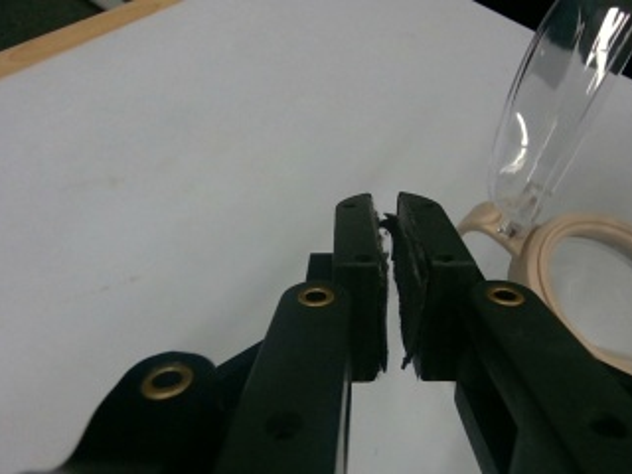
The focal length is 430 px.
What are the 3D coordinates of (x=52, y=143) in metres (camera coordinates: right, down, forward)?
(-0.166, -0.059, 0.286)

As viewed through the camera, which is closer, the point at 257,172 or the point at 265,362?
the point at 265,362

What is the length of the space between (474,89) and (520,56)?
9.6 centimetres

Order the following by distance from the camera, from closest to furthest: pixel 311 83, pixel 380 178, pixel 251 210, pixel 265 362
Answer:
pixel 265 362 → pixel 251 210 → pixel 380 178 → pixel 311 83

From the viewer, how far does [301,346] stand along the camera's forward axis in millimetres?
65

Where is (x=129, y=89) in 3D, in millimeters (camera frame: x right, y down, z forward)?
(-134, -107, 322)

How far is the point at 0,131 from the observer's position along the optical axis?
28.6 cm

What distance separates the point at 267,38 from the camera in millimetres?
382

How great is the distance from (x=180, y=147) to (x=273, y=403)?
10.60 inches

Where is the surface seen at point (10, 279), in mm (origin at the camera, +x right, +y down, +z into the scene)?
(-155, 22, 232)

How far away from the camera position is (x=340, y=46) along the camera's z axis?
39.1 cm

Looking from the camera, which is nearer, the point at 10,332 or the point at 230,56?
the point at 10,332

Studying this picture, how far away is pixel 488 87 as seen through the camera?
0.386 metres

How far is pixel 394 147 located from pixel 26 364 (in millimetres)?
259

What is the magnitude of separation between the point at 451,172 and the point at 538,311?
0.866ft

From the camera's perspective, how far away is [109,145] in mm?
290

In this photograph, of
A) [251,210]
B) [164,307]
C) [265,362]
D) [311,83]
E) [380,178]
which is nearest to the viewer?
[265,362]

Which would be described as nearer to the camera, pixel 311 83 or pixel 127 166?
pixel 127 166

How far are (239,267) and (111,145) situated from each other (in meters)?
0.125

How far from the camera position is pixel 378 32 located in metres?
0.414

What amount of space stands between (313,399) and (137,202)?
0.241 metres

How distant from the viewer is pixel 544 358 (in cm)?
5.9

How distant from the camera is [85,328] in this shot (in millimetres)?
221
